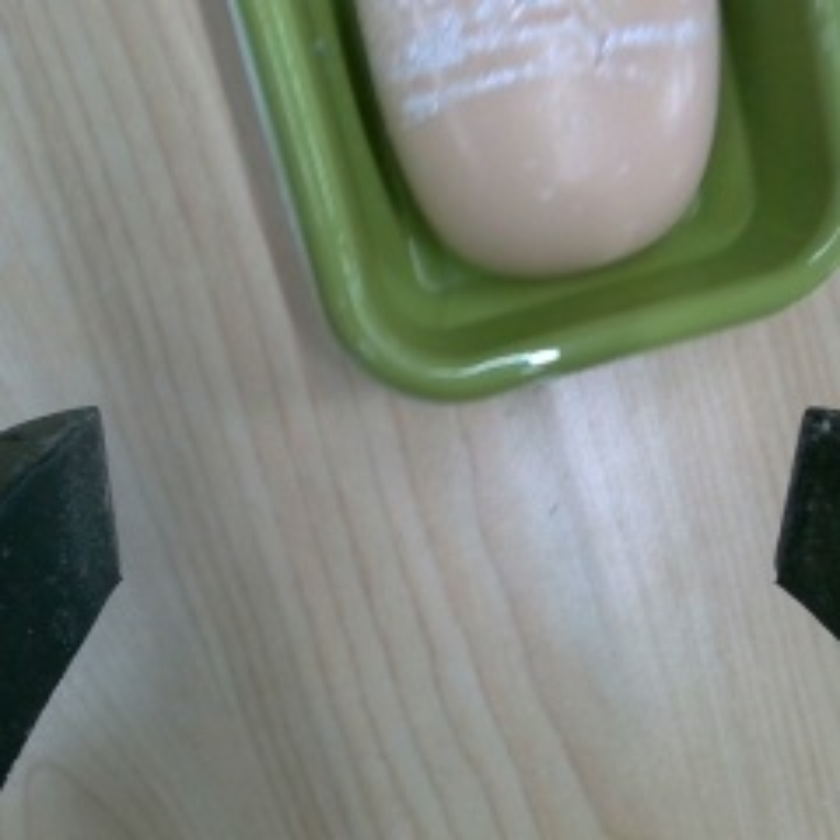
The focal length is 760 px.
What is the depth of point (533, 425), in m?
0.161
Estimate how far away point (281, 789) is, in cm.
17.3
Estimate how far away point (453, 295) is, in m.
0.139
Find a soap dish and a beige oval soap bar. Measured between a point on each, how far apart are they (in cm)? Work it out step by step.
Soap dish: at (460, 334), depth ≈ 12.3 cm
Beige oval soap bar: at (547, 96), depth ≈ 11.3 cm
Gap across the image ≈ 3.7 cm
Depth gap = 12.3 − 11.3 = 1.0 cm
Distance = √(gap across the image² + depth gap²) = √(3.7² + 1.0²) = 3.8 cm
